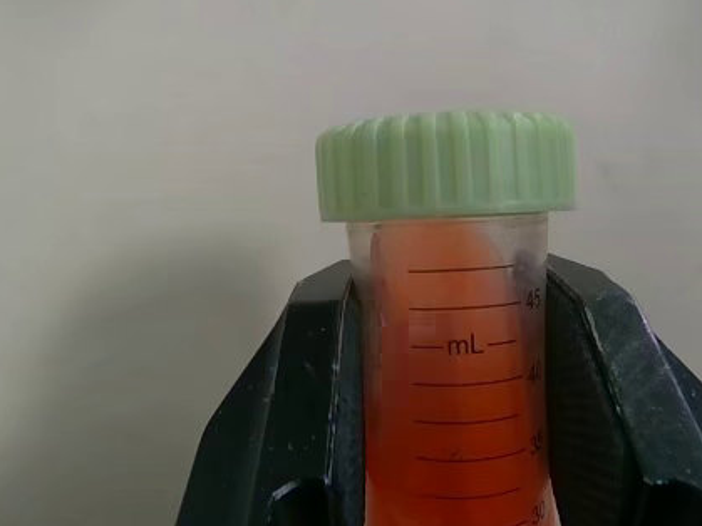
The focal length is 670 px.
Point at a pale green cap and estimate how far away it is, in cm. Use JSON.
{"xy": [461, 161], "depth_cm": 7.6}
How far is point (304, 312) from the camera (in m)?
0.081
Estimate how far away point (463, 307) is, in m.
0.079
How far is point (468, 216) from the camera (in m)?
0.078
